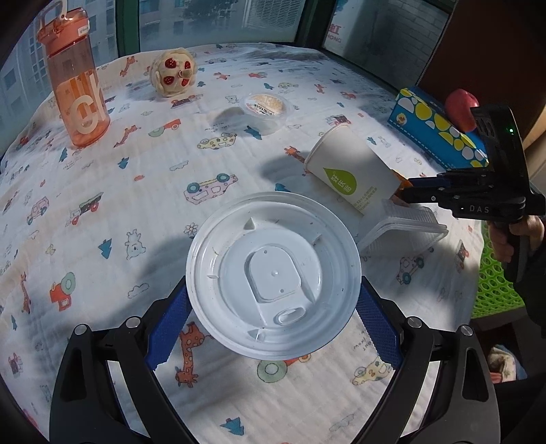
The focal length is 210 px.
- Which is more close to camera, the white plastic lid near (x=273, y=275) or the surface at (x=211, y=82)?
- The white plastic lid near (x=273, y=275) is the nearer one.
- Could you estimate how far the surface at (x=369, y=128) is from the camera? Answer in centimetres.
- Estimated at 31.9 cm.
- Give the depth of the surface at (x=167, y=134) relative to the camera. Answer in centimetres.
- Looks like 22.7 cm.
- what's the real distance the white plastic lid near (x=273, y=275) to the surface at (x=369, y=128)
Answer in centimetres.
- Roughly 32.8 cm.
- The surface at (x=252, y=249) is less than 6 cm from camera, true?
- no
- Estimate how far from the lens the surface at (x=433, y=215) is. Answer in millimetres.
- 163 mm.
